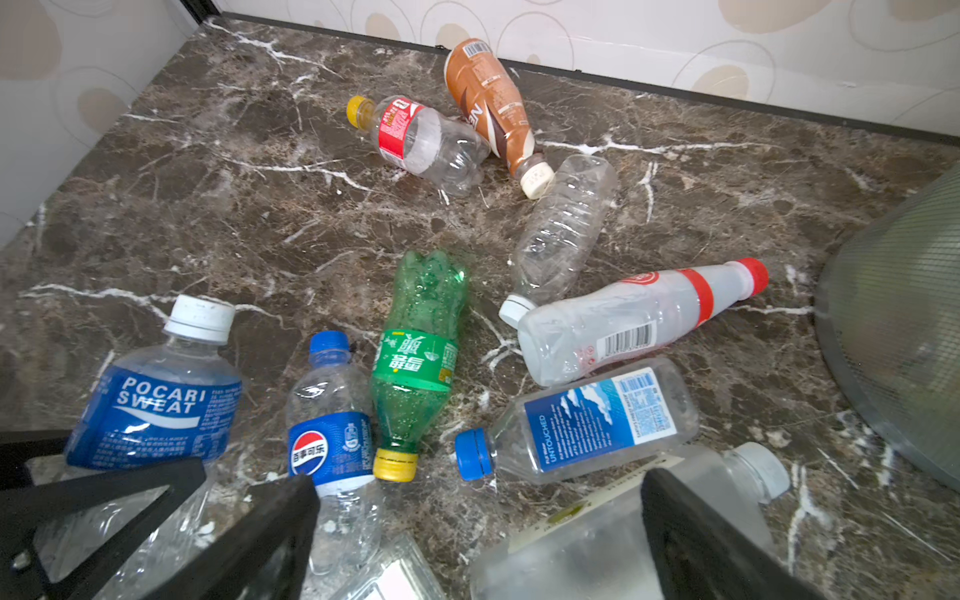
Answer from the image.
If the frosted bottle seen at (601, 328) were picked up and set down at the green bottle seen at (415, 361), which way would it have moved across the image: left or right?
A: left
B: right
A: left

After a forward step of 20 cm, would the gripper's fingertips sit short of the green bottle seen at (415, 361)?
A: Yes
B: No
B: No

